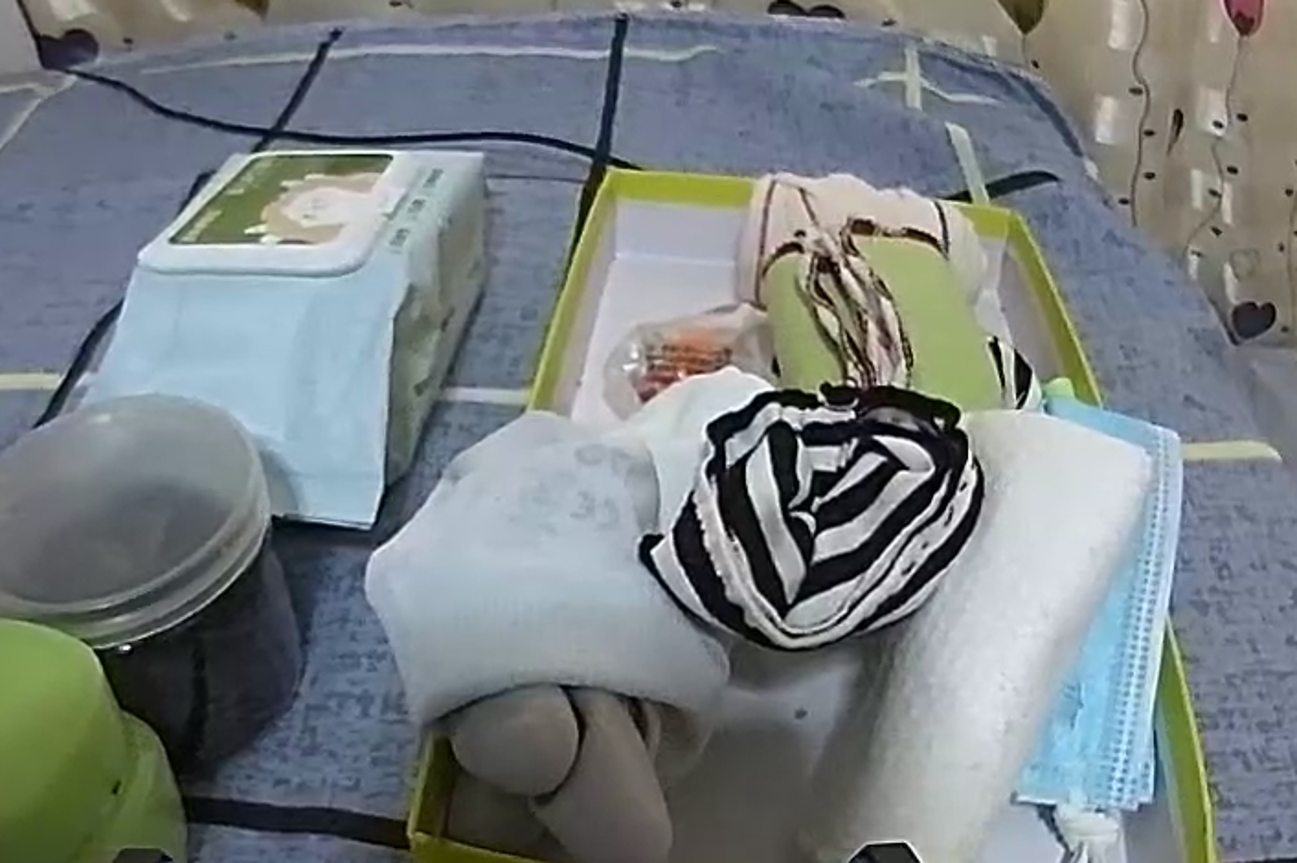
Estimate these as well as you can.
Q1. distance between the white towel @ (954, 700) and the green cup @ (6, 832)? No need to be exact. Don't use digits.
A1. one hundred sixty-seven millimetres

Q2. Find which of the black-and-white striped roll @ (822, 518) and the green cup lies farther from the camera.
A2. the black-and-white striped roll

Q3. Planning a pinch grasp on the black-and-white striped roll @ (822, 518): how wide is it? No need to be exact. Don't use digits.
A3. fifty-one millimetres

